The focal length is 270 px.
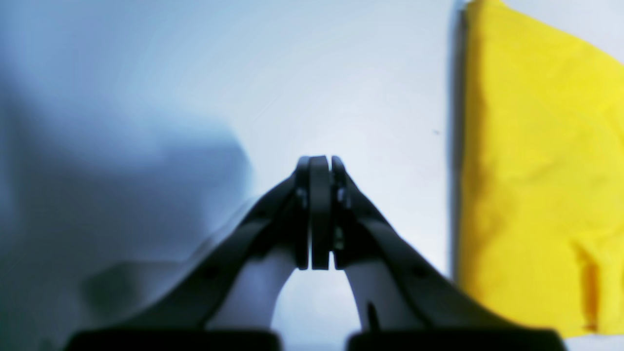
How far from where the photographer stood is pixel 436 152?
19.5cm

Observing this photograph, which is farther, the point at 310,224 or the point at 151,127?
the point at 151,127

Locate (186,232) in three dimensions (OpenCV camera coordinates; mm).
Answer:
(-84, 35, 170)

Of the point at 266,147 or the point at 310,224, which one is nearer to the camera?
the point at 310,224

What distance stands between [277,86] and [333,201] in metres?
0.12

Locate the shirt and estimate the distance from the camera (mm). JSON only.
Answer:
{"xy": [536, 170], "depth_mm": 200}

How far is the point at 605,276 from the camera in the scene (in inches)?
7.73

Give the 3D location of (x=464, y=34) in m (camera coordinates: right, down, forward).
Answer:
(0.118, -0.115, 0.210)

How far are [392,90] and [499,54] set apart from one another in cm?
9.1

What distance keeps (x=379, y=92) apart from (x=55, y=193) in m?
0.23

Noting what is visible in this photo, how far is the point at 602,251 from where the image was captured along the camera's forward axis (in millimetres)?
198

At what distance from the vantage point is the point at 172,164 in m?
0.17

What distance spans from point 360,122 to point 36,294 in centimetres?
23.4

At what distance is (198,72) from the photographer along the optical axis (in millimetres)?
183

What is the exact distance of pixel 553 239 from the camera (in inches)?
7.68

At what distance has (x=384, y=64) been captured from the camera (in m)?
0.20

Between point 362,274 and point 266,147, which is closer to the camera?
point 362,274

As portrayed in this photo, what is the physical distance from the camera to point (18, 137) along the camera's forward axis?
0.16 meters
